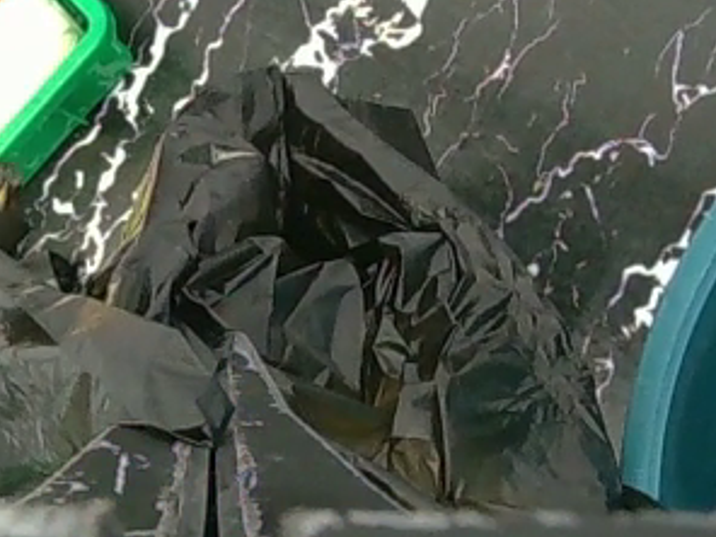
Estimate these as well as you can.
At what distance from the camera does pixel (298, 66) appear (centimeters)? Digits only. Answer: 54.3
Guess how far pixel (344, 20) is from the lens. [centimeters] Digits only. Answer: 54.0
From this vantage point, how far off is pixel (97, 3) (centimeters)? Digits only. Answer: 51.4
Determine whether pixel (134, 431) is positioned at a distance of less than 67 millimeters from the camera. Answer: Nope.
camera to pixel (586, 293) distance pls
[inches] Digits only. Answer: 19.2
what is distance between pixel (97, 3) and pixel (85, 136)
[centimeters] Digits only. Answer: 9.5
